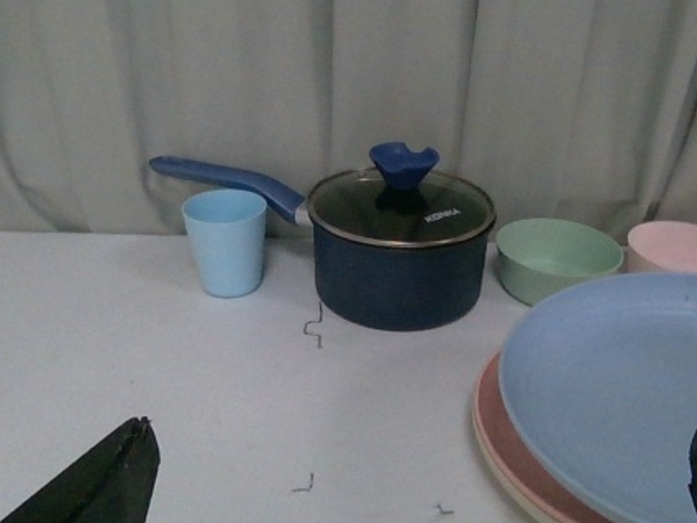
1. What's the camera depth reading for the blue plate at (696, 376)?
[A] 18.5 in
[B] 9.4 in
A
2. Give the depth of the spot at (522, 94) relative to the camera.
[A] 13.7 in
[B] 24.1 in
B
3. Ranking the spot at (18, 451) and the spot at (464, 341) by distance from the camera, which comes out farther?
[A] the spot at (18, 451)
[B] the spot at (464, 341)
B
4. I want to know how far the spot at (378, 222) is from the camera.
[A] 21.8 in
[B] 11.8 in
A
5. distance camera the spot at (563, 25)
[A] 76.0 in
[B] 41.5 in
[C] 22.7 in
C
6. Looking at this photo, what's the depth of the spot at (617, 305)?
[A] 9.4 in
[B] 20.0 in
B
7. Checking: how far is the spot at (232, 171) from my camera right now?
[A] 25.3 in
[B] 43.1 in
A
